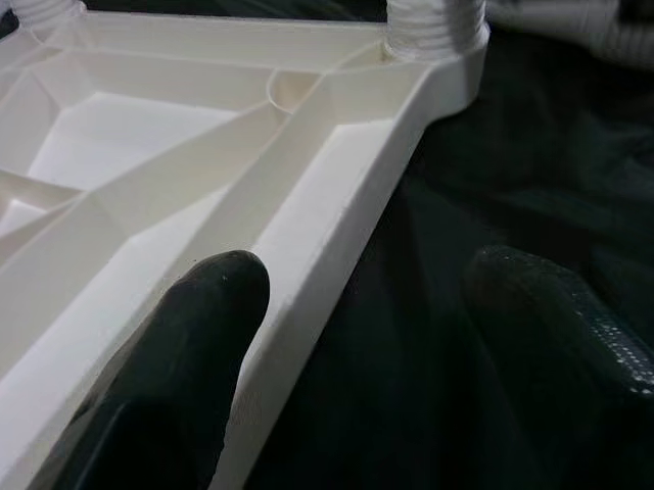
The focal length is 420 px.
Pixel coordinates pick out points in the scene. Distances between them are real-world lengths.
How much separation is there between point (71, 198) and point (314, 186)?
0.338 feet

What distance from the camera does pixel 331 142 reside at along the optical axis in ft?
0.649

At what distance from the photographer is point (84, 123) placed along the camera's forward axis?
0.867 feet

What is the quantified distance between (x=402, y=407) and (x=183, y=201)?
0.128 metres

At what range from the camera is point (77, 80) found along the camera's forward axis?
277 millimetres

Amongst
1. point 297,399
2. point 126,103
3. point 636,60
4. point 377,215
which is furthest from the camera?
point 126,103

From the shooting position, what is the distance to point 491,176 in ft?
0.581

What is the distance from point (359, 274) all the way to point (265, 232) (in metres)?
0.044

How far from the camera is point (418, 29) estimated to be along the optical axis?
179 mm

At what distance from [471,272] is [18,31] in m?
0.357

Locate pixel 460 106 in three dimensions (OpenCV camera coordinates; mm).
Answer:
(63, -67, 201)

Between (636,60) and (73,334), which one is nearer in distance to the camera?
(73,334)

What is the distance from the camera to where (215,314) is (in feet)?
0.230

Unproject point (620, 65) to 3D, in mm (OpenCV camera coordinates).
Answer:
(149, -92, 212)

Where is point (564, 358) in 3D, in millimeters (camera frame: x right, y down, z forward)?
(35, 18, 63)

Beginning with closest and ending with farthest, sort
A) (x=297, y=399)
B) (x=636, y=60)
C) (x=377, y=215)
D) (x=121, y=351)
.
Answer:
1. (x=121, y=351)
2. (x=297, y=399)
3. (x=377, y=215)
4. (x=636, y=60)

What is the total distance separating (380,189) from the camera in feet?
0.519

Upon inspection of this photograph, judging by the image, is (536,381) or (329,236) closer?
(536,381)

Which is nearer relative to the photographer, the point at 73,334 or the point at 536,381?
the point at 536,381

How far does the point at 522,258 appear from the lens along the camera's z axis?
81mm

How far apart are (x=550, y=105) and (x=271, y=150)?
139 mm

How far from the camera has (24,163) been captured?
241mm

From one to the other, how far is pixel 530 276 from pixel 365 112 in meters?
0.143
